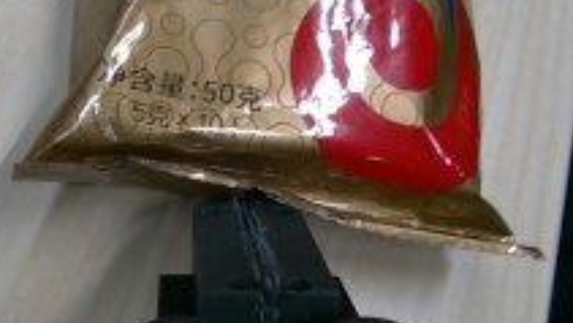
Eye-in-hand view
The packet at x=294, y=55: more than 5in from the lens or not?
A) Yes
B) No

B

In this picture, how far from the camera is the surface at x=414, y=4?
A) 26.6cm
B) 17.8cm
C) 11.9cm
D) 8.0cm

C

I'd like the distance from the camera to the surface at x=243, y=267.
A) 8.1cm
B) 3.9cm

A

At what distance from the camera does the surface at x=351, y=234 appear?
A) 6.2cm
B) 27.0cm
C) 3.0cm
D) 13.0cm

D

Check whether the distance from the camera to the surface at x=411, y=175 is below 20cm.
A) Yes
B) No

A

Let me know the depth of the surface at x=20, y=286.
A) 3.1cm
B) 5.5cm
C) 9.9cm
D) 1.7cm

C

